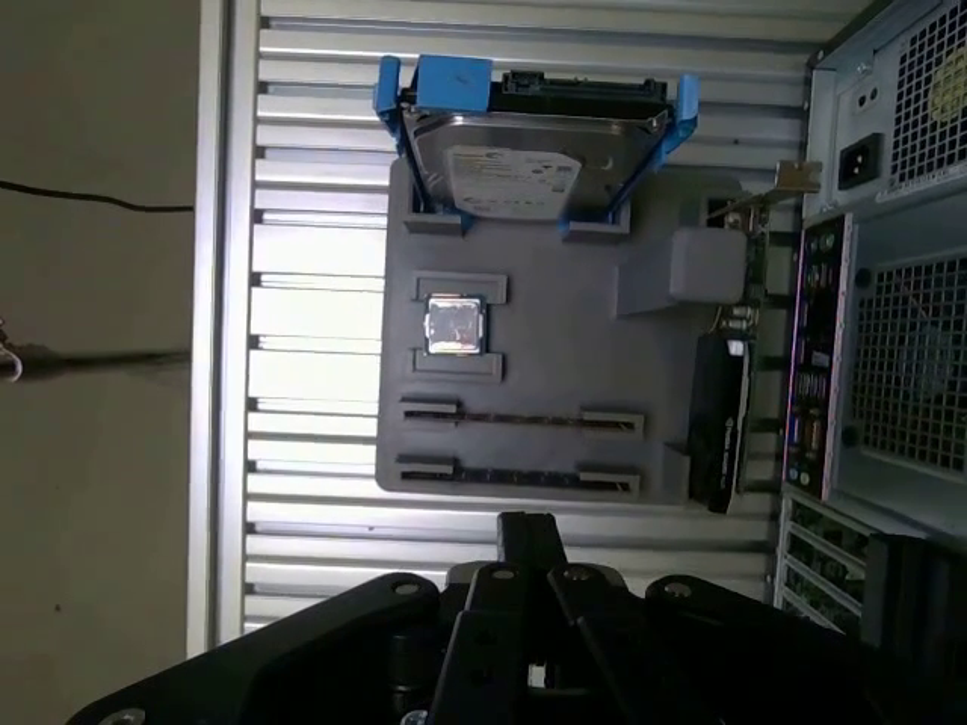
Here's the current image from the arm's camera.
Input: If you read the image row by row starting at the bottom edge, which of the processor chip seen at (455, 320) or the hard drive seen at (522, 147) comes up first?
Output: the processor chip
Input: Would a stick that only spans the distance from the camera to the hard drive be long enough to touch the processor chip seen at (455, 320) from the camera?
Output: no
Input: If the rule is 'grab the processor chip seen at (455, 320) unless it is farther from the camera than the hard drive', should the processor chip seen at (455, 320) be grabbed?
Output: no
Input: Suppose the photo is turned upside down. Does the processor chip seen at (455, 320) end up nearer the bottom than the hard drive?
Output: no
